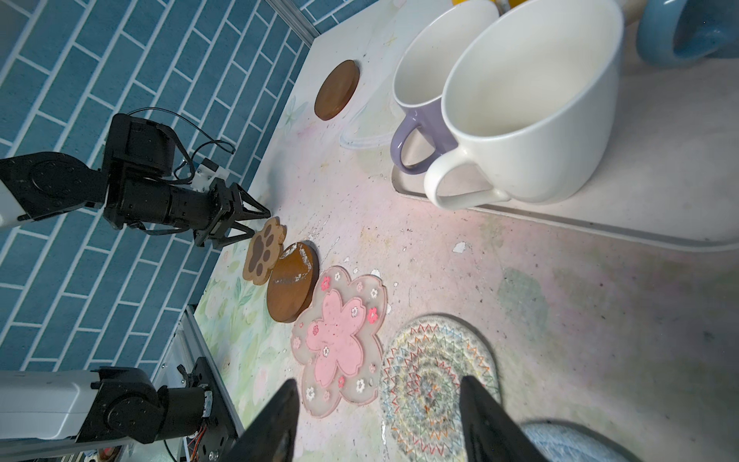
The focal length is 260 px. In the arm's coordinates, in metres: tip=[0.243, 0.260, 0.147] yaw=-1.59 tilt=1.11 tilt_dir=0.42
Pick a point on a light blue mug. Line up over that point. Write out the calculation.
Light blue mug: pixel (686, 29)
Spot straight below the gripper: (490, 388)
Offset right in the picture ≈ 0.143 m
Offset up in the picture ≈ 0.145 m
Picture right, in the arm's axes = (cos(yaw), sin(yaw)) = (cos(-1.59), sin(-1.59)) = (-0.019, -1.000)
Picture up, in the arm's axes = (-sin(yaw), cos(yaw)) = (1.000, -0.019)
Move = offset right × picture right + offset up × picture up = 0.143 × (-0.019, -1.000) + 0.145 × (1.000, -0.019) = (0.142, -0.146) m
New position = tip + move = (0.243, 0.260) + (0.142, -0.146) = (0.385, 0.114) m
Length of the move = √(0.142² + (-0.146)²) = 0.204 m
Lined up to begin with (within 0.02 m)? 0.204 ≥ 0.02, so no
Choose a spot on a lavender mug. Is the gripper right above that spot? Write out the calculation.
Lavender mug: pixel (437, 47)
Spot straight below the gripper: (490, 388)
Offset right in the picture ≈ 0.029 m, ignoring height (the point only appears left of the landing spot because of the viewpoint)
Offset up in the picture ≈ 0.252 m
Picture right, in the arm's axes = (cos(yaw), sin(yaw)) = (cos(-1.59), sin(-1.59)) = (-0.019, -1.000)
Picture up, in the arm's axes = (-sin(yaw), cos(yaw)) = (1.000, -0.019)
Move = offset right × picture right + offset up × picture up = 0.029 × (-0.019, -1.000) + 0.252 × (1.000, -0.019) = (0.251, -0.034) m
New position = tip + move = (0.243, 0.260) + (0.251, -0.034) = (0.494, 0.226) m
Length of the move = √(0.251² + (-0.034)²) = 0.253 m
Lined up (within 0.02 m)? 0.253 ≥ 0.02, so no
